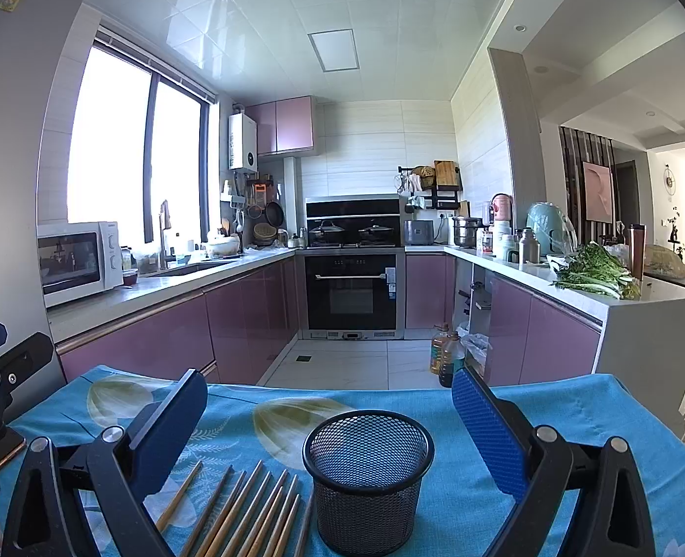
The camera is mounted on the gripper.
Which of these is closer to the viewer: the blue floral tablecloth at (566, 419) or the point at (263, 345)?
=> blue floral tablecloth at (566, 419)
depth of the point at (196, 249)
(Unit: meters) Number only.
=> 2.05
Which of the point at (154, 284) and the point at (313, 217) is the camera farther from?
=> point at (313, 217)
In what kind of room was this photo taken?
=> A kitchen
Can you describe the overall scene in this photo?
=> Robot gripper arms reach over a cloth-covered table holding a black mesh cup and a row of chopsticks or thin sticks. Behind it is a bright kitchen with purple cabinets, a built-in oven and stove, a white microwave and a large window. Leafy greens and various containers sit on the counter to the right.
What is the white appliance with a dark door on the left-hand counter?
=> A microwave
